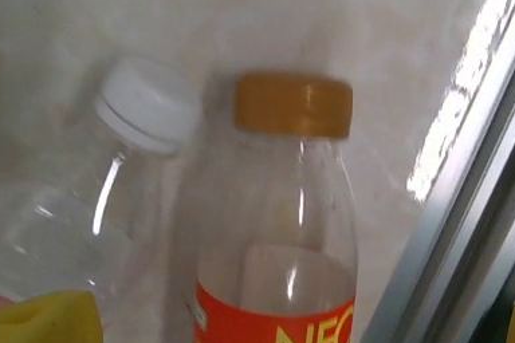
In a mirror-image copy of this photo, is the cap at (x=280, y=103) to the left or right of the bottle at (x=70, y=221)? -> Left.
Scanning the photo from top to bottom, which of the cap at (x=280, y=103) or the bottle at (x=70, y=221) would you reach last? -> The bottle.
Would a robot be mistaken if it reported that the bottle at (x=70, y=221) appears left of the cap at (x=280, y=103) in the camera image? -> No.
